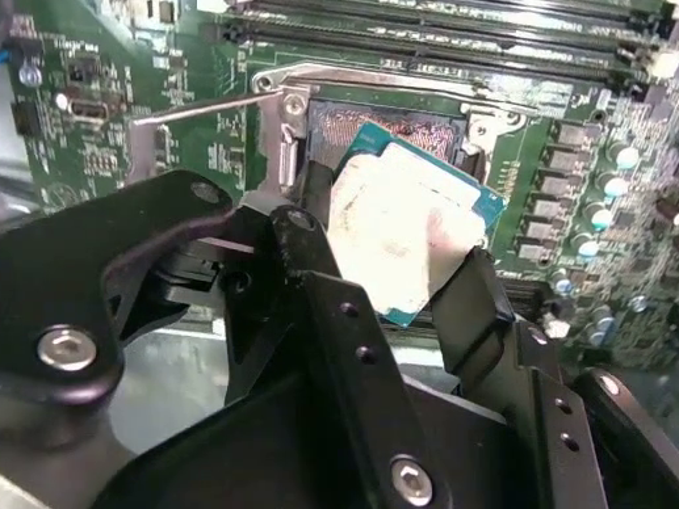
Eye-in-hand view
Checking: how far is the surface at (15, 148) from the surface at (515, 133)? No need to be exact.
21cm
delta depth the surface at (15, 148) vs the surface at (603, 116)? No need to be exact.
4cm
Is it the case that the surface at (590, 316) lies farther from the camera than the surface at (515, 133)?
Yes
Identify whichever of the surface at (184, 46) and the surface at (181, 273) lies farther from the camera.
The surface at (184, 46)
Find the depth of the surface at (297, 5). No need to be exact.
18cm
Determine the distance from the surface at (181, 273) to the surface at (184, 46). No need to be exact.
12cm
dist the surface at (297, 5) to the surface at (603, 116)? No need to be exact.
12cm
